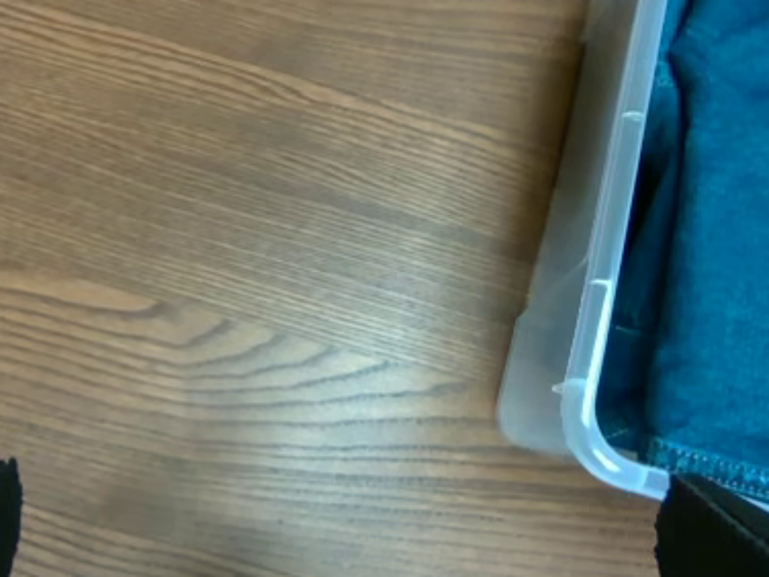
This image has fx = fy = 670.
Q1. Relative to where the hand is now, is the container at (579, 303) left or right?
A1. Right.

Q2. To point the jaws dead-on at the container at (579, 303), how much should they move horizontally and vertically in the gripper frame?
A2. Right: 0.098 m, down: 0.060 m.

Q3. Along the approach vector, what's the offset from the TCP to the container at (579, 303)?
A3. 0.162 m.

